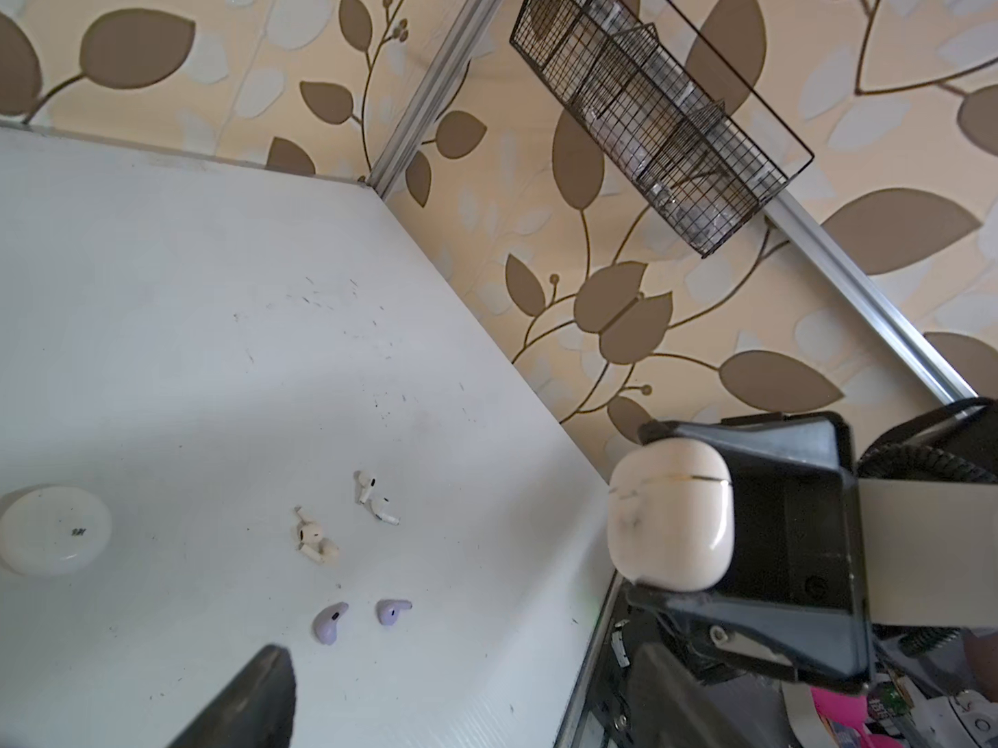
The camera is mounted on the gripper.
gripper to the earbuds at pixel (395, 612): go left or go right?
left
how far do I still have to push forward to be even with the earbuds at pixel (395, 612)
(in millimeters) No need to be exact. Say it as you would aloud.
one hundred ninety-five millimetres
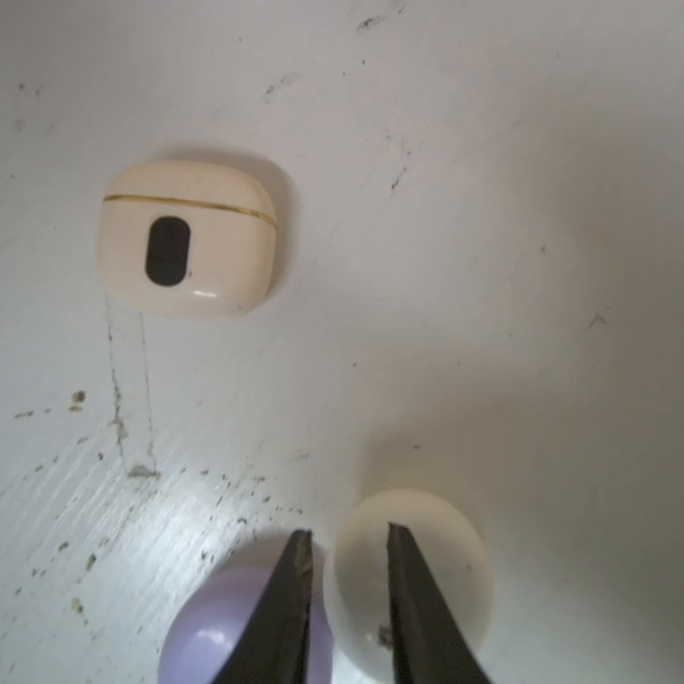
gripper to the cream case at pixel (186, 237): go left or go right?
left
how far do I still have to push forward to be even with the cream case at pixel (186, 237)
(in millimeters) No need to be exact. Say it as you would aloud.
fifty millimetres
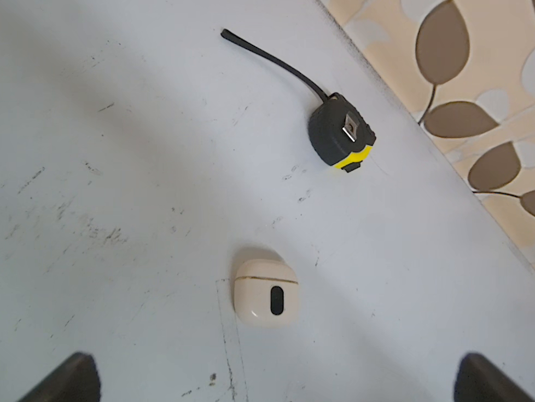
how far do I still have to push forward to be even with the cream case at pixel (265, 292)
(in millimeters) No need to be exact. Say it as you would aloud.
one hundred thirty-seven millimetres
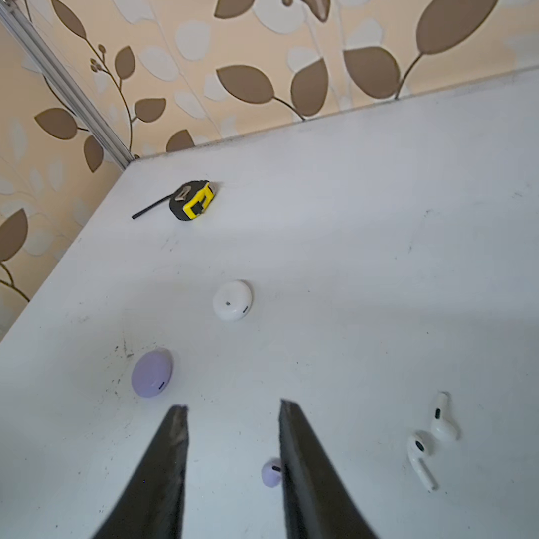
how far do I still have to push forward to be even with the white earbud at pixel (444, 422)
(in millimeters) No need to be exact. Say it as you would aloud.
one hundred three millimetres
